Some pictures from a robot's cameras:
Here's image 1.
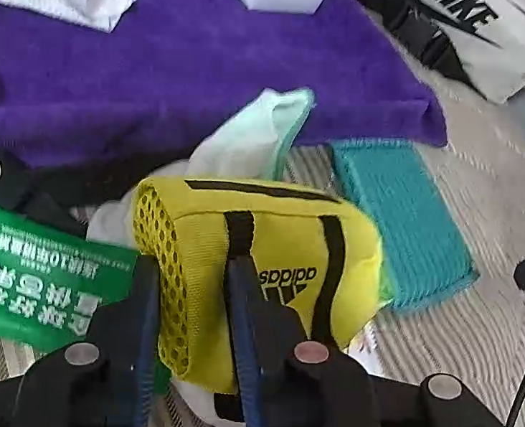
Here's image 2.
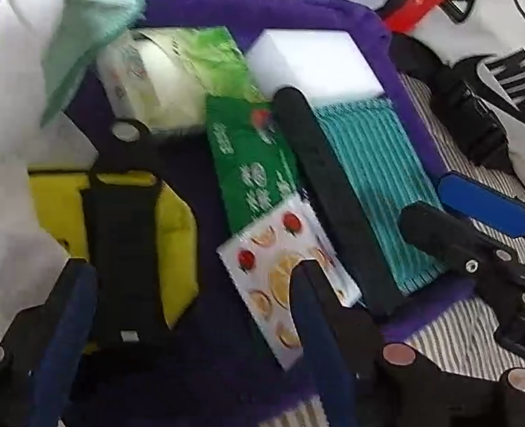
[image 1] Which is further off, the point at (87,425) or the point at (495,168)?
The point at (495,168)

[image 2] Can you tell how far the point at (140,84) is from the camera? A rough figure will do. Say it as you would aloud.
Seven inches

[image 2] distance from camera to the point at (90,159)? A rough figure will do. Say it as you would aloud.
Six inches

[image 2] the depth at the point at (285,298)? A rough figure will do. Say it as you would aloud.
Eight inches

